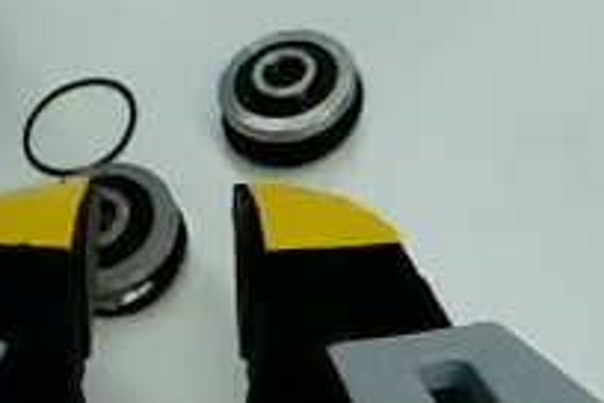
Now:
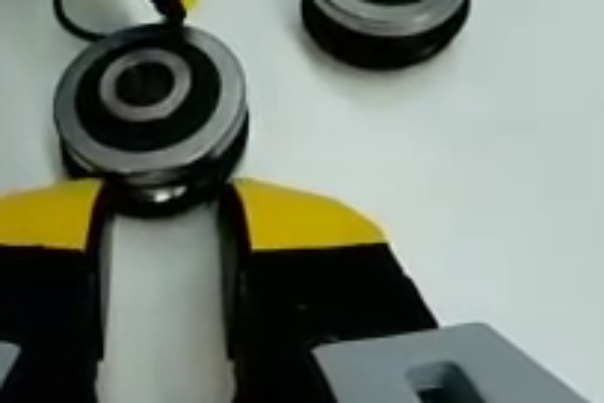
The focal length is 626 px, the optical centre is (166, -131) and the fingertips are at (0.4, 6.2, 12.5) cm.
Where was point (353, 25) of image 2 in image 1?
[263, 138]
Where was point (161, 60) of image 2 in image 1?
[106, 196]
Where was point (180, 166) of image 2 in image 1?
[132, 273]
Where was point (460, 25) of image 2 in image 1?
[359, 110]
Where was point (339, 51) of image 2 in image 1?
[256, 157]
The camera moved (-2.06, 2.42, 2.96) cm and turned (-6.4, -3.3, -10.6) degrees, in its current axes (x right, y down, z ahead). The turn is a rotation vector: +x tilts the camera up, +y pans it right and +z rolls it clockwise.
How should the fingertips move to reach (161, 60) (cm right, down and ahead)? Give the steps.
Match in image 1: (106, 196)
Lens distortion: too large to triangulate
Depth ≈ 13.2 cm
Right of the camera ≈ -0.1 cm
Down from the camera ≈ 4.2 cm
From the fingertips = (right, down, depth) - fingertips = (-0.1, 4.2, 13.2) - (0.4, 6.2, 12.5) = (-0.5, -2.0, 0.7) cm
Is that point where the fingertips would close? no
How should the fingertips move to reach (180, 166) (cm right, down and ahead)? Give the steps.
Match in image 1: (132, 273)
Lens distortion: too large to triangulate
Depth ≈ 11.1 cm
Right of the camera ≈ 0.3 cm
Down from the camera ≈ 5.7 cm
From the fingertips = (right, down, depth) - fingertips = (0.3, 5.7, 11.1) - (0.4, 6.2, 12.5) = (-0.1, -0.5, -1.4) cm
Is that point where the fingertips would close? yes
